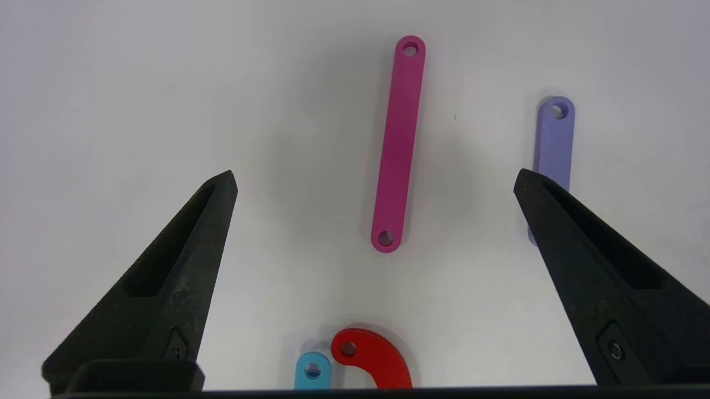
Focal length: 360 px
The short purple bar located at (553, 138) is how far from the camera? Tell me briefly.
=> Depth: 0.203m.
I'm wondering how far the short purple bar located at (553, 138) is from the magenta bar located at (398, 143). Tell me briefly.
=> I'd say 0.088m.
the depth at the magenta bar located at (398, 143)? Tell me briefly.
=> 0.208m from the camera.
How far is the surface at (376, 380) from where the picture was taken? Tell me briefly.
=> Maybe 0.203m.
